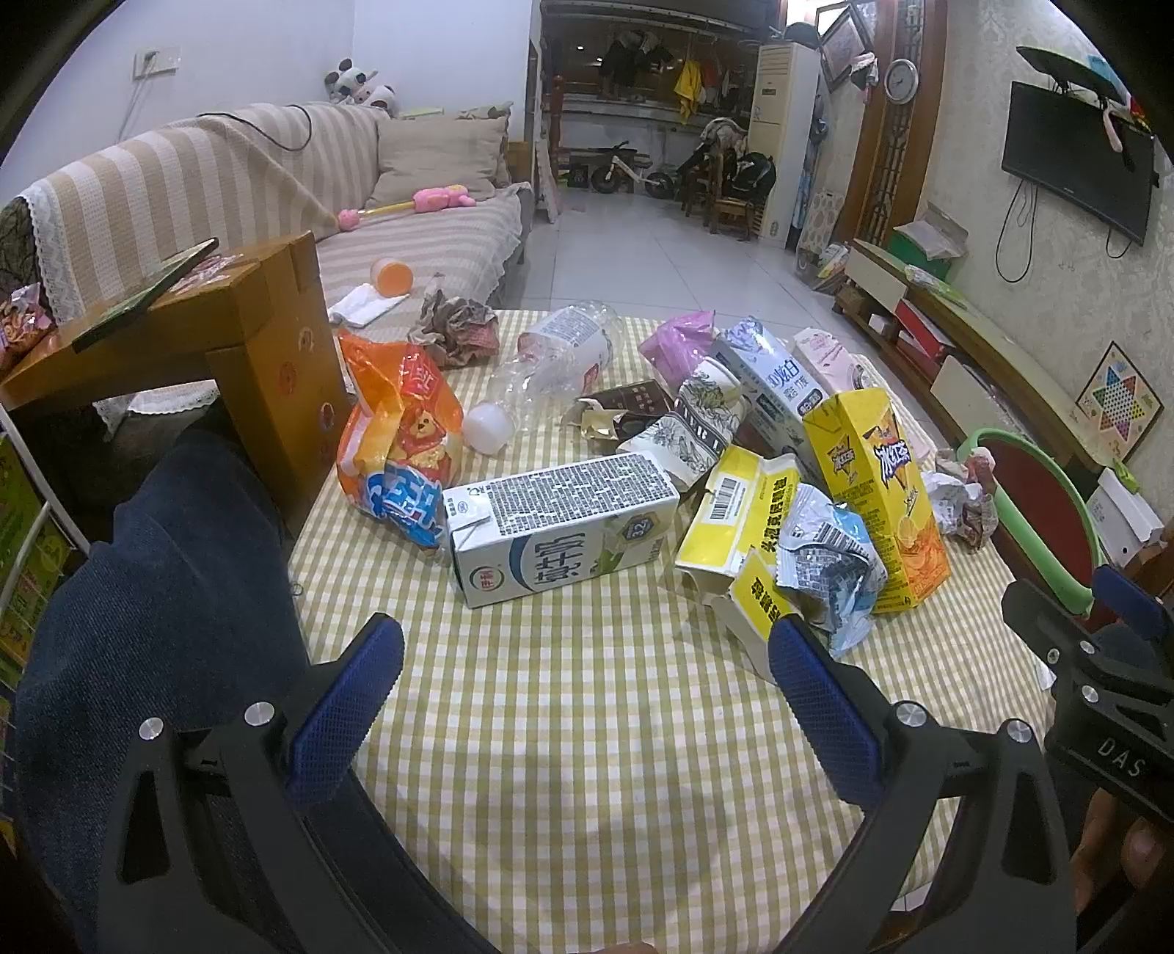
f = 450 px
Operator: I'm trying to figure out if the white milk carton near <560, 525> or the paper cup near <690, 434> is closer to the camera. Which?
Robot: The white milk carton is the nearer one.
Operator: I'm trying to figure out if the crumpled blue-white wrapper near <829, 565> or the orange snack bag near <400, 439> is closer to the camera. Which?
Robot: The crumpled blue-white wrapper is the nearer one.
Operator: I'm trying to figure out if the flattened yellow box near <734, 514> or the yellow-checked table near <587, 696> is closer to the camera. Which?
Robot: The yellow-checked table is the nearer one.
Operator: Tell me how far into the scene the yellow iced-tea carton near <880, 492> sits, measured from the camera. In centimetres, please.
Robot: It's about 21.5 cm away.
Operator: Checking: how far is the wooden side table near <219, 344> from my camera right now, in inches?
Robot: Somewhere near 7.8 in.
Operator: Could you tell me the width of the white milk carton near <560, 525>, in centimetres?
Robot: Somewhere near 6.1 cm.
